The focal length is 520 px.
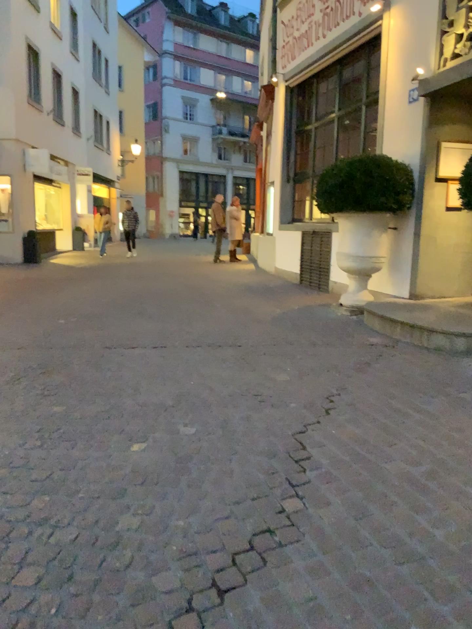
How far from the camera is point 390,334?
479 cm

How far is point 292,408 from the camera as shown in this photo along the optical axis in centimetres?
331

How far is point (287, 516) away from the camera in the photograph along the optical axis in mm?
2182

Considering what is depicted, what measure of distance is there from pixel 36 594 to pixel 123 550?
337 millimetres

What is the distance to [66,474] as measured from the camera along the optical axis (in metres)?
2.64

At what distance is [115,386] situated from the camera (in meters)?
3.87

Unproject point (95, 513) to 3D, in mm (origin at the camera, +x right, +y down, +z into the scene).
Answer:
(-609, 902, 2289)

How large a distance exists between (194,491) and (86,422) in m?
1.12

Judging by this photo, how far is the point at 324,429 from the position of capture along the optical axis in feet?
9.73

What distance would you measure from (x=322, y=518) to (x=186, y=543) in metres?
0.56

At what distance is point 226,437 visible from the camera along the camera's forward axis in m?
2.94

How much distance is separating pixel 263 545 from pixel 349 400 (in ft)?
5.03

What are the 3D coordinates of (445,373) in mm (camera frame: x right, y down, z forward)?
(1520, 477, 3785)

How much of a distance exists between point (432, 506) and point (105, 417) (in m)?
1.99

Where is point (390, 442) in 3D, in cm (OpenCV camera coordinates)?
(83, 72, 278)

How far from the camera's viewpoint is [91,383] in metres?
3.96

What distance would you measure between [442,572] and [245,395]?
74.9 inches

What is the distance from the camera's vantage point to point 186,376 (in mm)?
4008
